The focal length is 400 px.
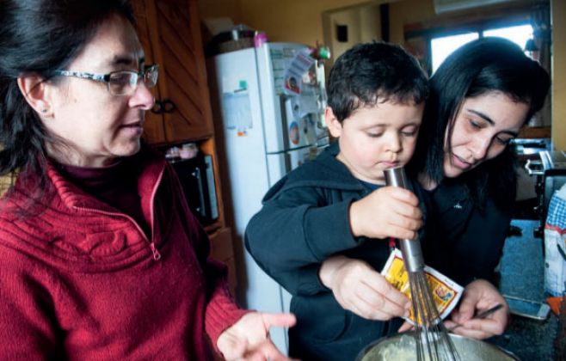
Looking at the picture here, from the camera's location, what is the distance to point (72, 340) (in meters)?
0.66

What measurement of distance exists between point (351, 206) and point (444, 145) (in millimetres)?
323

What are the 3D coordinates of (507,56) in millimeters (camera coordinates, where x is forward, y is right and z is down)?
(718, 409, -226)

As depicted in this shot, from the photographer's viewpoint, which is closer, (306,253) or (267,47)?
(306,253)

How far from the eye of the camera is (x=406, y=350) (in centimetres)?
55

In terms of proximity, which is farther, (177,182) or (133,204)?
(177,182)

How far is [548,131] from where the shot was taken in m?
4.82

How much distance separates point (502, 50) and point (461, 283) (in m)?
0.49

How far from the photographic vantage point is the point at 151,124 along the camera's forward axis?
6.07ft

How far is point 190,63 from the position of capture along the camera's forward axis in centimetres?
208

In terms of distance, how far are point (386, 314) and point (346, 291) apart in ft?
0.21

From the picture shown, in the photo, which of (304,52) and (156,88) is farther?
(304,52)

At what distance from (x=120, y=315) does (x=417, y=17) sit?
5.75m

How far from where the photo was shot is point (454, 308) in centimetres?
71

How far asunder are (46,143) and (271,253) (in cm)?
45

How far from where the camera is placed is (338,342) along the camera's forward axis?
28.7 inches

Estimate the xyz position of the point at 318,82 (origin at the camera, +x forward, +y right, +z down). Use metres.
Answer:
(2.59, 0.23, -0.64)

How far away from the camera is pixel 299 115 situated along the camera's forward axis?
232 centimetres

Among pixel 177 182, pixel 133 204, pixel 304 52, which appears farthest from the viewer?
pixel 304 52

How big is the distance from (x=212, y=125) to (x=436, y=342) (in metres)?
1.83

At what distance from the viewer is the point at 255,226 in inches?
25.7

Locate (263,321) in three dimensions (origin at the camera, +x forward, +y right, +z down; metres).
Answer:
(0.73, -0.04, 0.26)

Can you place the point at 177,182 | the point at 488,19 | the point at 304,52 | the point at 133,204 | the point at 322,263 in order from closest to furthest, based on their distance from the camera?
the point at 322,263, the point at 133,204, the point at 177,182, the point at 304,52, the point at 488,19
